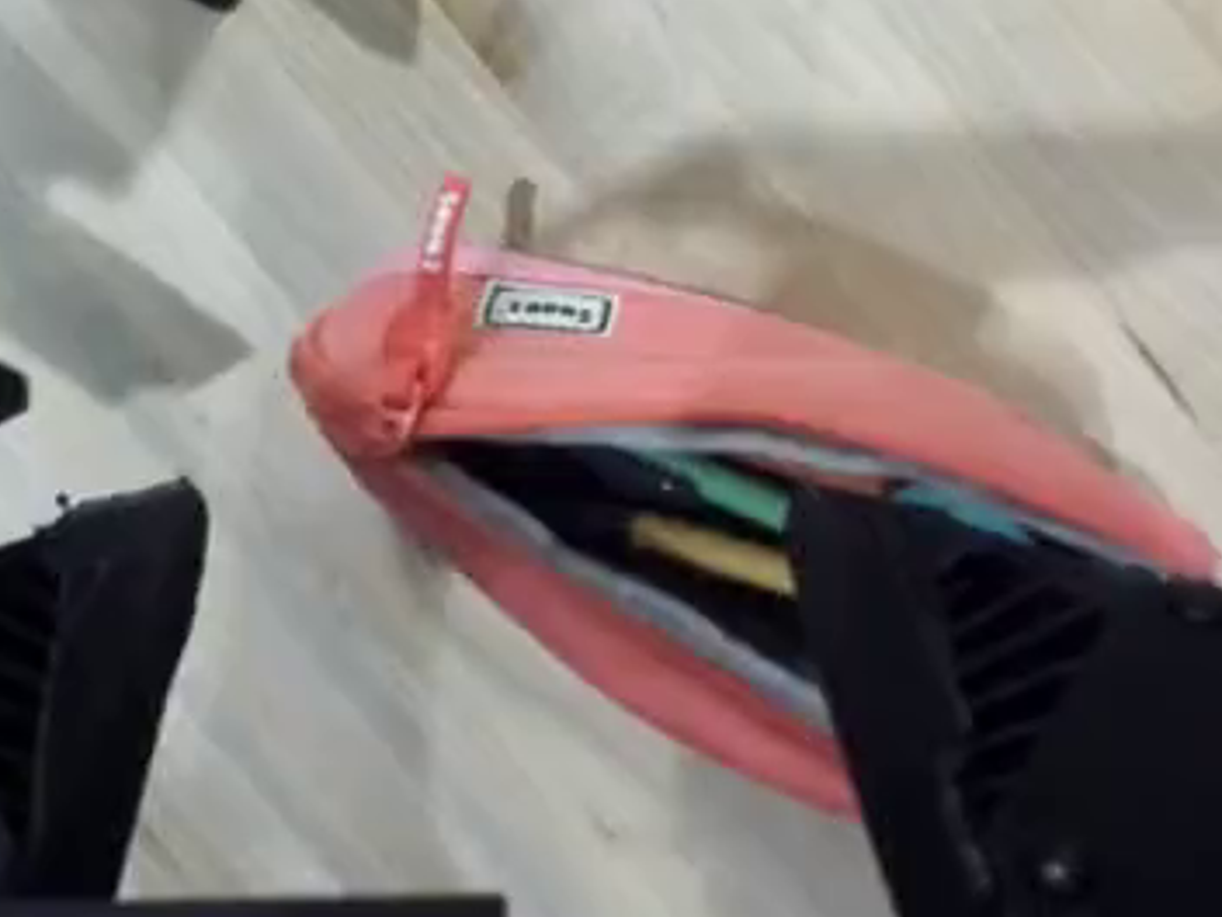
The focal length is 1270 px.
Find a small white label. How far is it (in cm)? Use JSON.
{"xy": [522, 307], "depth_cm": 33.5}
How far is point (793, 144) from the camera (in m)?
0.355
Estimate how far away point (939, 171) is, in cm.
34.9
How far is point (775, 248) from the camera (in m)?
0.360
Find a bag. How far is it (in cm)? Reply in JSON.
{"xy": [578, 415], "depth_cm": 28.7}
